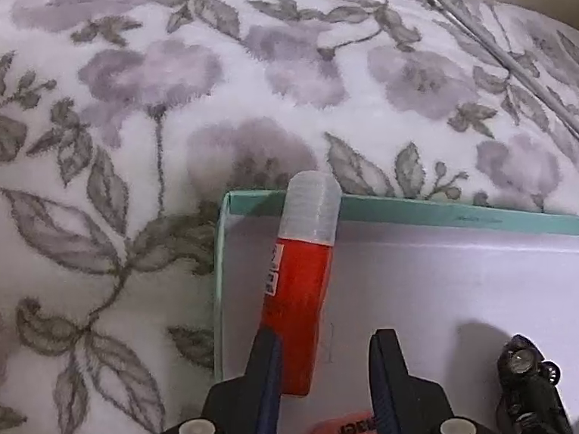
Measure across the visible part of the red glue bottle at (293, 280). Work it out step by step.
True size ≈ 1.9 cm
Edges: (267, 276), (326, 286)
Apparent size = √((326 − 267)² + (286 − 276)²) = 60 px
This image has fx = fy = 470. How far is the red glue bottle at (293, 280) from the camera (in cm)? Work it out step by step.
Depth = focal length × true size / apparent size = 470 × 1.9 / 60 = 14.9 cm
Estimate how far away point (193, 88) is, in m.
0.208
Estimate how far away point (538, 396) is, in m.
0.159
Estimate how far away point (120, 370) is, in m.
0.147
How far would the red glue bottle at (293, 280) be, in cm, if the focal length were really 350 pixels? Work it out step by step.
Depth = focal length × true size / apparent size = 350 × 1.9 / 60 = 11.1 cm
